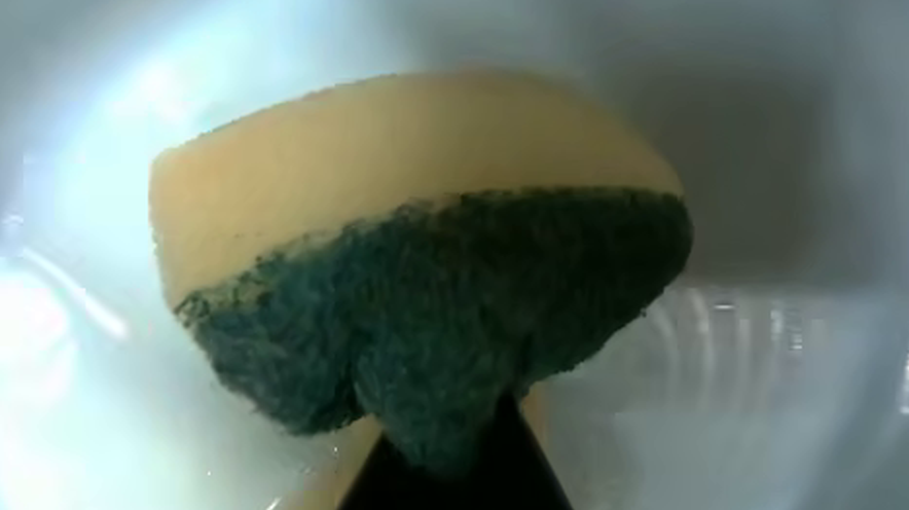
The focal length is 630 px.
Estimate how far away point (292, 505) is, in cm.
10.8
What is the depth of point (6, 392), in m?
0.099
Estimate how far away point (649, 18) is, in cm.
10.0
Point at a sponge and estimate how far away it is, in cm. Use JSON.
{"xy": [345, 279], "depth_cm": 8.0}
